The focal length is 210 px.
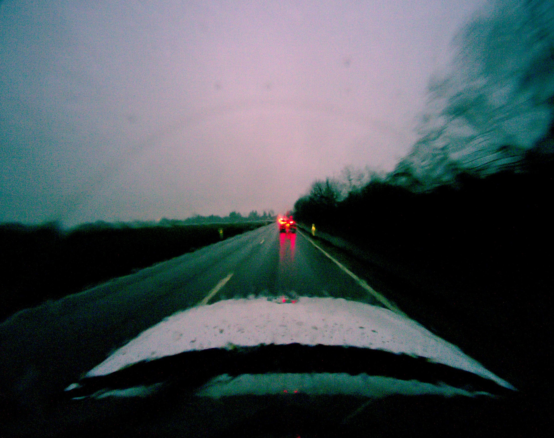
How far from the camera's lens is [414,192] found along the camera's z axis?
48.3 ft

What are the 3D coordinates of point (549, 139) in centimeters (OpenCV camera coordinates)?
(882, -253, 680)

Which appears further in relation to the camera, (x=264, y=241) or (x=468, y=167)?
(x=264, y=241)

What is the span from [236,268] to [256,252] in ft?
10.0

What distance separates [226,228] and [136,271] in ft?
41.1

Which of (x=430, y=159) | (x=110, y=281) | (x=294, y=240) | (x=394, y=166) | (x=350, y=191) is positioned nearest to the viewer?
(x=110, y=281)

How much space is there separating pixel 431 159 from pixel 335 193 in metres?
26.1

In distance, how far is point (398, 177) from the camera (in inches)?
583

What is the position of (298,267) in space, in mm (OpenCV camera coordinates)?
(564, 1565, 6649)

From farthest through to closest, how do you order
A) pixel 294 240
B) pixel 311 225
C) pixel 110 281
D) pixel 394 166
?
pixel 294 240
pixel 311 225
pixel 394 166
pixel 110 281

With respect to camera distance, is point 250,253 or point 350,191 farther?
point 350,191

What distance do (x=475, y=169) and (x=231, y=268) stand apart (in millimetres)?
12168

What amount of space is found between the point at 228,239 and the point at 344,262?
1270 cm

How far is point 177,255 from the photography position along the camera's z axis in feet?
35.0

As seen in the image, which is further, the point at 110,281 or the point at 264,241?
the point at 264,241

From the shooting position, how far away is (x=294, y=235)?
2457 cm

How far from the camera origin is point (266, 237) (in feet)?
56.3

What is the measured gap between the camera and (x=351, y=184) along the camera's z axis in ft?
109

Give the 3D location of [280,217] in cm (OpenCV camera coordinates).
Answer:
(-9, -6, 2457)

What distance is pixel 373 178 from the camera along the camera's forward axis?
23762mm

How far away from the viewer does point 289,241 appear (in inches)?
964

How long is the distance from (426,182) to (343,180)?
77.3 ft

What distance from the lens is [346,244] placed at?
12.9 metres
